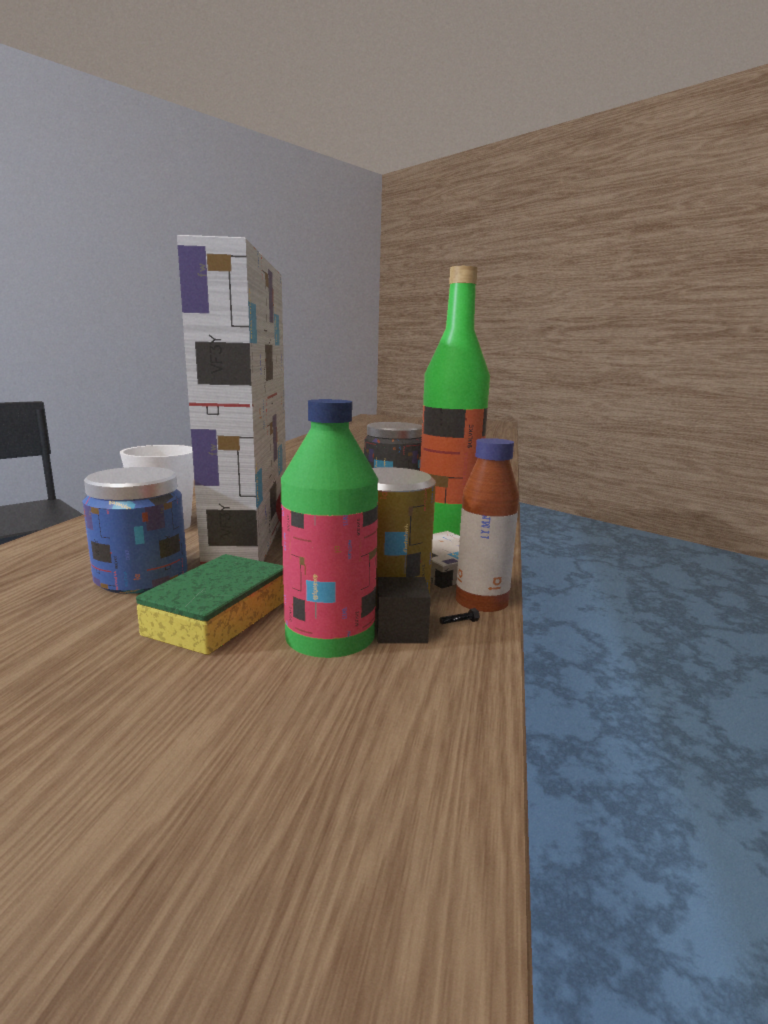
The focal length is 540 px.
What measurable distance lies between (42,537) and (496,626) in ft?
1.659

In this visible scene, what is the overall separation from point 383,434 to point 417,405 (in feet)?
13.395

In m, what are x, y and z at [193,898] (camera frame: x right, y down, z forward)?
(-0.075, 0.152, 0.214)

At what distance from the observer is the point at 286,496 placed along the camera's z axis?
1.201 ft

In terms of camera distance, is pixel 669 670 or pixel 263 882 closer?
pixel 263 882

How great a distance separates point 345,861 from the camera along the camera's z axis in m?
0.231

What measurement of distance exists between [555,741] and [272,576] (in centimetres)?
141.4

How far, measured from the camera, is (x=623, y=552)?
3142 millimetres

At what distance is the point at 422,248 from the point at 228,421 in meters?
4.435

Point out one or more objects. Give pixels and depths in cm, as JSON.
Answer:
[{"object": "sponge", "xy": [210, 603], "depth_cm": 38.9}]

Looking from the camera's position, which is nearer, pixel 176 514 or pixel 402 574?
pixel 402 574

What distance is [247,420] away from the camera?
1.605 feet

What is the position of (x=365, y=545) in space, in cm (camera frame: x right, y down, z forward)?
(-1.3, 2.3, 37.4)

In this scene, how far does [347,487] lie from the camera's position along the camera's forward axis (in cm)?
35.4

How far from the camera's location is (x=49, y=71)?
2.882 metres

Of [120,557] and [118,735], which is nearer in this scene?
[118,735]

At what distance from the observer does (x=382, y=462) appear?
75.0 centimetres

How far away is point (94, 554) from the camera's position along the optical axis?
1.533 feet
